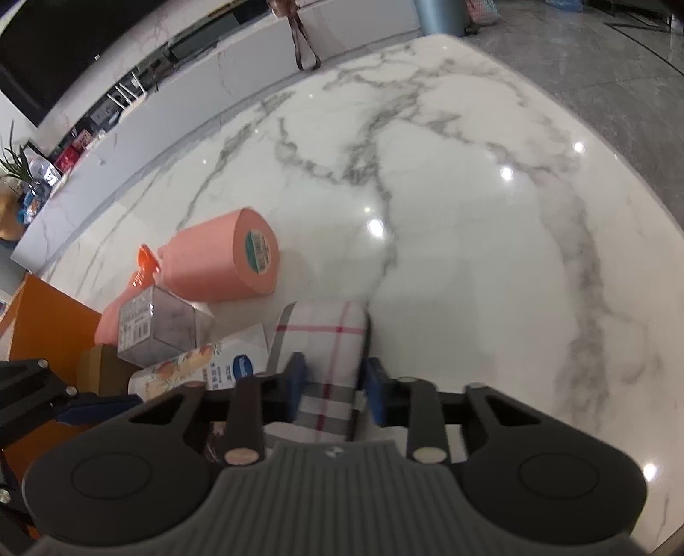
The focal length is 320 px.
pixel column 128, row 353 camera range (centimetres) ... 19
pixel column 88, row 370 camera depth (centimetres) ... 18
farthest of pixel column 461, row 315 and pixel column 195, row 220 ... pixel column 195, row 220
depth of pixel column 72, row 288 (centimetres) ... 37
